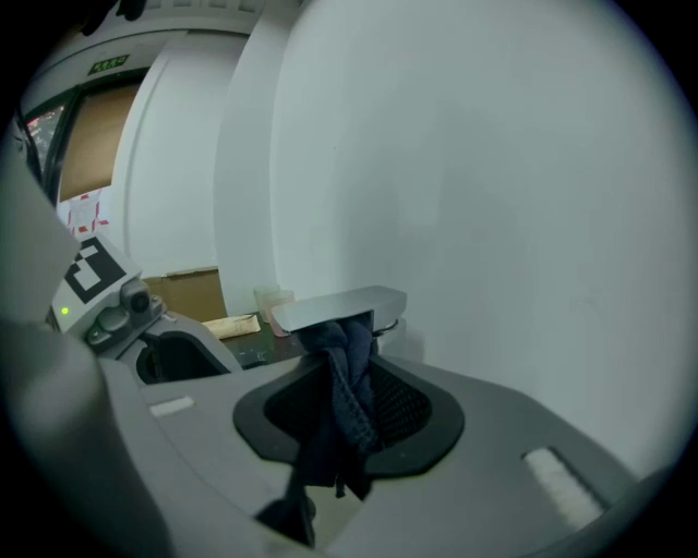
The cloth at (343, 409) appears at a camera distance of 89 mm.
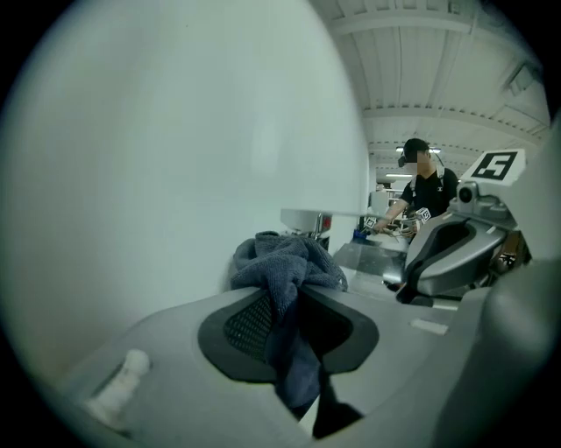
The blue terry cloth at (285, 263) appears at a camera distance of 95 mm.
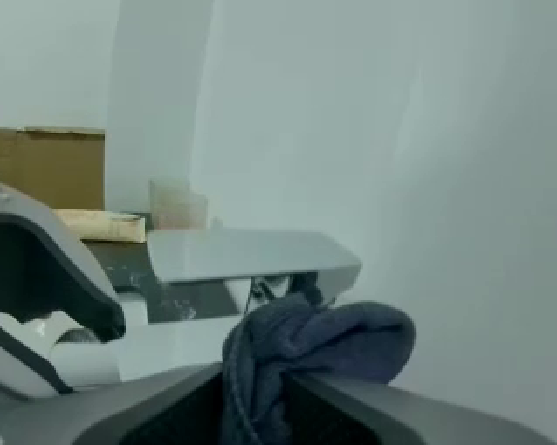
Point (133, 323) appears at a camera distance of 269 mm.
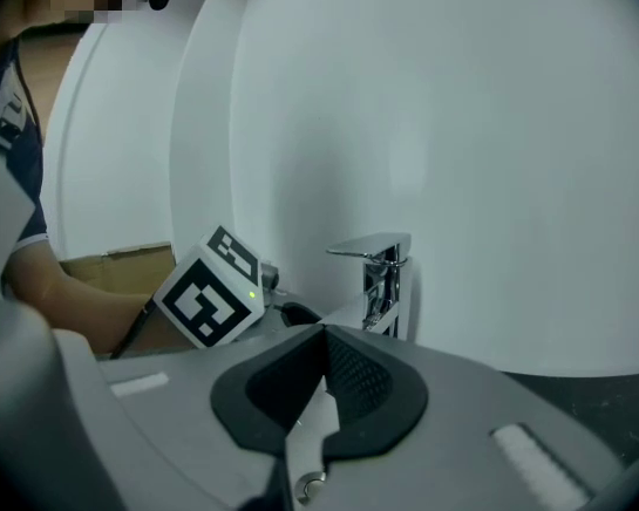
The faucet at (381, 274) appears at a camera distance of 164 mm.
